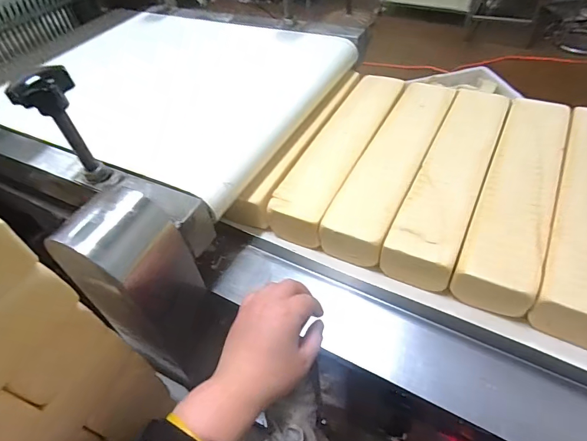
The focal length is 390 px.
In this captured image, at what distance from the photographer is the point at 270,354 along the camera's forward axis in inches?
13.26

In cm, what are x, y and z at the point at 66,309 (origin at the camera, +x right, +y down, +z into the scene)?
(-17.9, 7.0, 30.5)

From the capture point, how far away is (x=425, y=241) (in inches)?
16.60

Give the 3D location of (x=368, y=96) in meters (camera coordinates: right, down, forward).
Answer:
(0.124, -0.205, 0.639)

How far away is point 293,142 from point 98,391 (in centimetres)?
38.7

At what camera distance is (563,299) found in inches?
14.15

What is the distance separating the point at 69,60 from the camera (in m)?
0.78

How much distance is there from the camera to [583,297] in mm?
356

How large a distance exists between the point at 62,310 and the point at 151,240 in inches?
3.79

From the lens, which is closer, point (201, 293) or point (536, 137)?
point (201, 293)

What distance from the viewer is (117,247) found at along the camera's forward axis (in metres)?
0.35

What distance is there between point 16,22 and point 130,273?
802 millimetres

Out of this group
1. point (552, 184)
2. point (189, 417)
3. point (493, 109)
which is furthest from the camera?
point (493, 109)

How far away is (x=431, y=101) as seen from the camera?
2.013 ft

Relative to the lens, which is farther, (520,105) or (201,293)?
(520,105)

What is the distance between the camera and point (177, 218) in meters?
0.41

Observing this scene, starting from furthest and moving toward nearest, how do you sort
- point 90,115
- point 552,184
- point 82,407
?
point 90,115 > point 552,184 > point 82,407

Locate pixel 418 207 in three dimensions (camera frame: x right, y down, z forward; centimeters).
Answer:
(14.6, -1.5, 45.1)

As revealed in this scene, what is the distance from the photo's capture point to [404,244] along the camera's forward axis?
0.42 metres

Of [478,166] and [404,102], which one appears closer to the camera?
[478,166]

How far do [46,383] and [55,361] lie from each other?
0.02 metres

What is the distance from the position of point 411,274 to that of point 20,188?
654mm

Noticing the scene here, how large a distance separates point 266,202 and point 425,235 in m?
0.20
